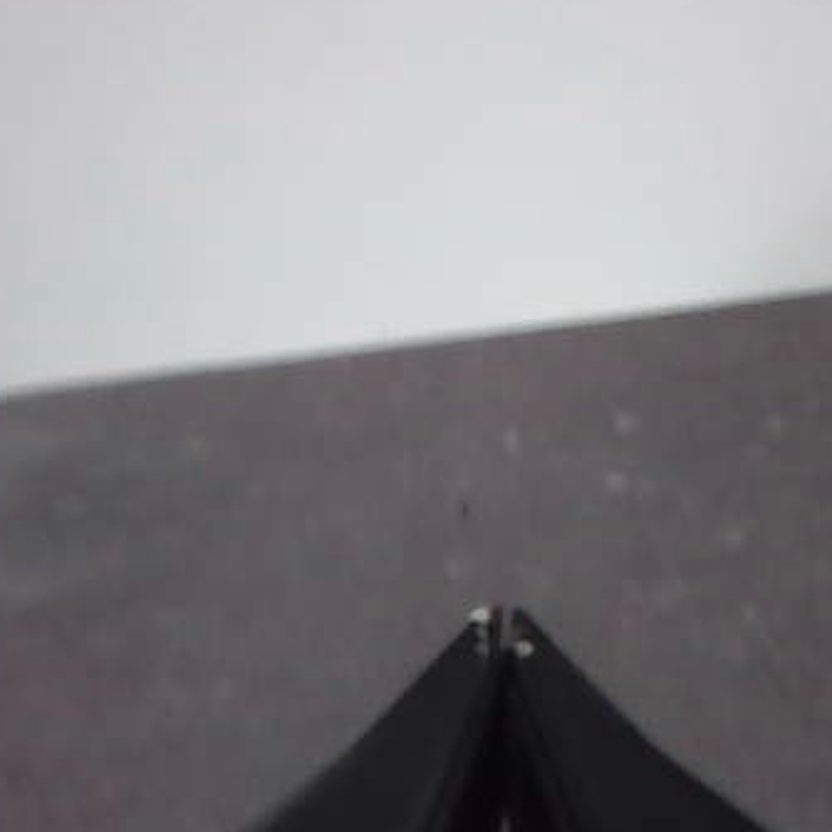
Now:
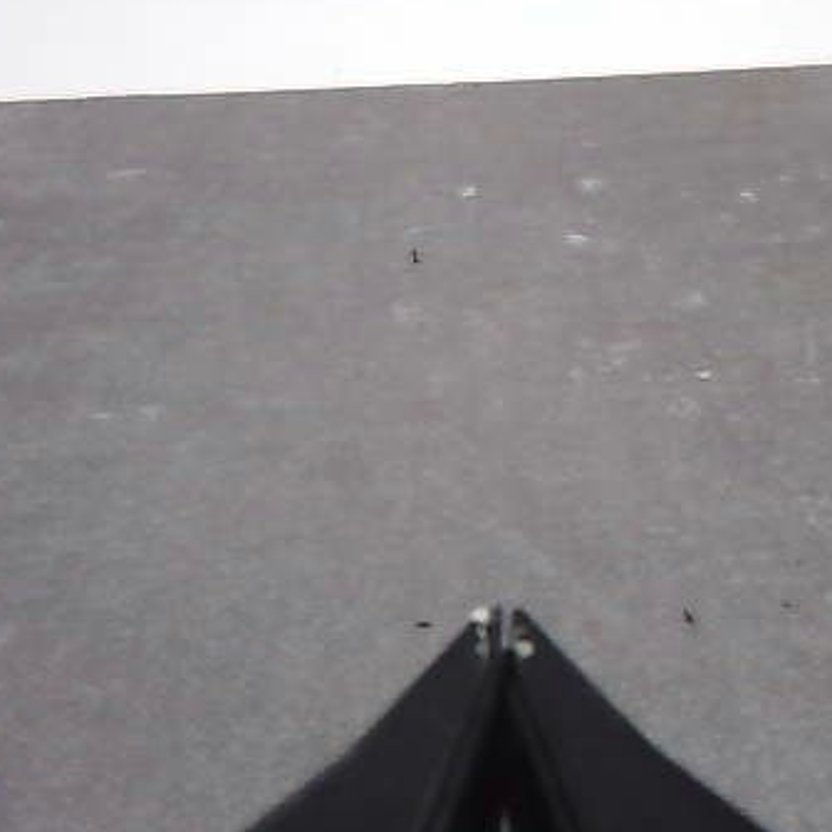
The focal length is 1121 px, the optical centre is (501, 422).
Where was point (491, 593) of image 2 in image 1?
out of view
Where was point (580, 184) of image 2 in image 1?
[617, 424]
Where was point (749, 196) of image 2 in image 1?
[778, 427]
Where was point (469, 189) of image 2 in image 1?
[511, 437]
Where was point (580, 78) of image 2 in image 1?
[609, 318]
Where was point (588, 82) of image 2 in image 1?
[617, 322]
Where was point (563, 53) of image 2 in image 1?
[591, 297]
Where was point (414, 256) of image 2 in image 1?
[464, 509]
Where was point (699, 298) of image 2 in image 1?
[737, 535]
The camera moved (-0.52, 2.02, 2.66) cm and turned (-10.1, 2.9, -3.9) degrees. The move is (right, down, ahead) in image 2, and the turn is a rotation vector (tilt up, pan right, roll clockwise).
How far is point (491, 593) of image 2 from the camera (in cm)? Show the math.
In image 1: out of view, so can't triangulate
Depth ≈ 32.0 cm
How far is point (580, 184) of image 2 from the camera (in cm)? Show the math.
In image 1: (617, 424)
Lens distortion: small
Corrected for the turn = (617, 424) rotated by (10.1, -2.9, 3.9) degrees = (567, 231)
Disparity in y = 231 - 184 = 47 px
Pixels from centre = 231 - 422 = -191 px
Depth = (focal length × move down - pixels from centre × move ahead) / disparity = (1121 × 2.02 - (-191) × 2.66) / 47 = (2264.42 - (-508.06)) / 47 = 2772.48 / 47 = 59.0 cm
